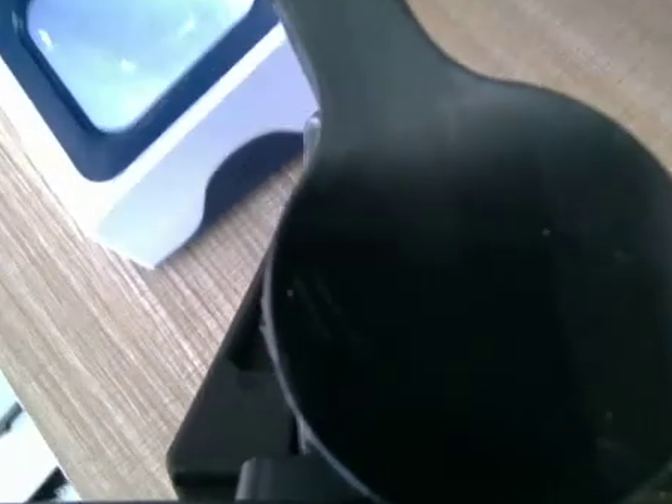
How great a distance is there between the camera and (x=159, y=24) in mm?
142

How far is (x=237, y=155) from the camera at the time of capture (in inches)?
6.29

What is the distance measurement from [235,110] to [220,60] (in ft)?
0.046

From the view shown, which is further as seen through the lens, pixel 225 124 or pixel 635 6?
pixel 635 6

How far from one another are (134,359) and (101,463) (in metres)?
0.039

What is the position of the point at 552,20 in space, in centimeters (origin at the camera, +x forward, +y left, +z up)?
(19.4, -8.9, 9.5)

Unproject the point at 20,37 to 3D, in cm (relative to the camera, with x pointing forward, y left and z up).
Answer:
(15.5, 10.0, 6.8)

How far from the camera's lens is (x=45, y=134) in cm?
14.7

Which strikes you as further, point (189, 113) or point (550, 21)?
point (550, 21)

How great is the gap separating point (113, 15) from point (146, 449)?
0.149 m

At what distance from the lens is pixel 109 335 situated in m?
0.192

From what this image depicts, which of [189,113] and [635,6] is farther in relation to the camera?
[635,6]

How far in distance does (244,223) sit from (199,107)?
0.213 feet

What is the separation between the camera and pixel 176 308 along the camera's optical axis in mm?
190

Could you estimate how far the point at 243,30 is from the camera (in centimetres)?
13.3

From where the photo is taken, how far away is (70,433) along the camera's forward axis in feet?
0.614

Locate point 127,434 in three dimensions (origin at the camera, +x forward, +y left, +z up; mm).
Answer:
(184, 78, -68)

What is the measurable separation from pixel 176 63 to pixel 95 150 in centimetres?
3.4

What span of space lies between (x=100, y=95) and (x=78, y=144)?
16 mm

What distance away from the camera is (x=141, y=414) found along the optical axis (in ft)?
0.604

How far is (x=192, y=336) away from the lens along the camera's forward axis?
187 millimetres
